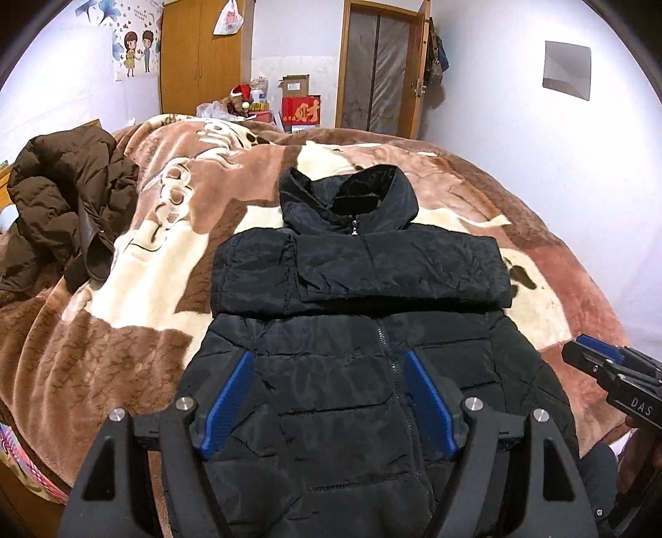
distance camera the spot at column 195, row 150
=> 58.3 centimetres
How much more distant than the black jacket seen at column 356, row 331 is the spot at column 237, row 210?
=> 26.0 centimetres
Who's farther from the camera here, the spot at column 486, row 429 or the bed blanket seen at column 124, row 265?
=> the bed blanket seen at column 124, row 265
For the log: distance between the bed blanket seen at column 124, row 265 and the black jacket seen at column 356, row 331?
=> 47.2 centimetres
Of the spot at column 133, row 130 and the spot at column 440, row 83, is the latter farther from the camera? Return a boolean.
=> true
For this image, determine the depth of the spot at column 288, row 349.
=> 30.0 centimetres
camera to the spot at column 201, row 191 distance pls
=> 56.4 centimetres
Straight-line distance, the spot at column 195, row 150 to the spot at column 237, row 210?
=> 25.3 centimetres
